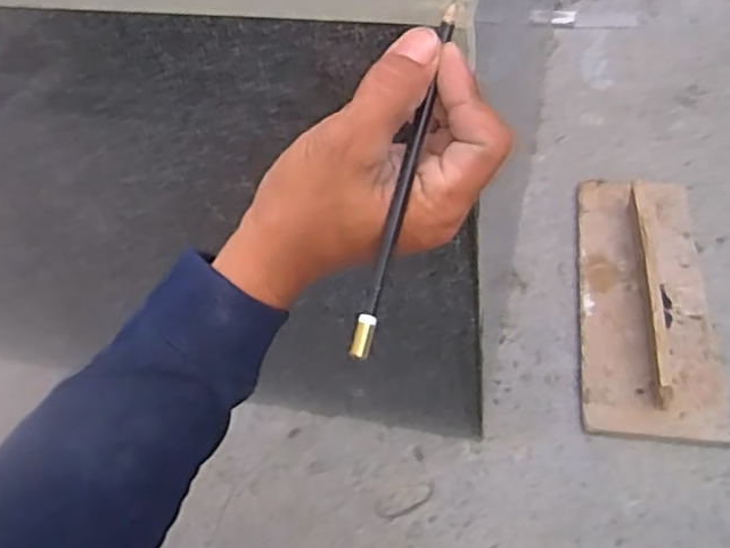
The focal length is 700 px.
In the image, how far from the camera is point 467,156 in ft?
0.99

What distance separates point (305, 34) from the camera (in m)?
0.36

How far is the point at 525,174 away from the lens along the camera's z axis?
87.0 centimetres

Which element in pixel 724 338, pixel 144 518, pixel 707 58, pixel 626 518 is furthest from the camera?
pixel 707 58

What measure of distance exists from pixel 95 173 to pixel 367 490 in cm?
34.7

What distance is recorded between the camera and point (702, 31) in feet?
3.39

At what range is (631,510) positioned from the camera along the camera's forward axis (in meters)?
0.59

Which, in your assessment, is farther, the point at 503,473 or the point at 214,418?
the point at 503,473

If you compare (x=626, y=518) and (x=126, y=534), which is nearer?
(x=126, y=534)

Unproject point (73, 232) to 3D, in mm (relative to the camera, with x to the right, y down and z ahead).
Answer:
(-228, -33, 567)

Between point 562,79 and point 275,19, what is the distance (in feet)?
2.39

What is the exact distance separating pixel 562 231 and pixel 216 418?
0.55 m

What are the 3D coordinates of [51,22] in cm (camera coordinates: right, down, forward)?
(-17.6, -14.2, 40.2)

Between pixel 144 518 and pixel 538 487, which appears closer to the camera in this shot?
pixel 144 518

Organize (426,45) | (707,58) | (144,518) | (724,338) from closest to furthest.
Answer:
(426,45) → (144,518) → (724,338) → (707,58)

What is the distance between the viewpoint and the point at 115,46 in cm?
40.3

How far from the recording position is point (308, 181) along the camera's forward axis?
0.31m

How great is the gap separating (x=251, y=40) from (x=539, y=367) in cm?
44.7

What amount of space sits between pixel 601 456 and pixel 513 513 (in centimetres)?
9.7

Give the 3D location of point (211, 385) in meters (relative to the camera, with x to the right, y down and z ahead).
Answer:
(-0.071, 0.052, 0.337)

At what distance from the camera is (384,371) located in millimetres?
600

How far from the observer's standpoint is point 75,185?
51.7 cm

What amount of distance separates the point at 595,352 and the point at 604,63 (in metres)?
0.53
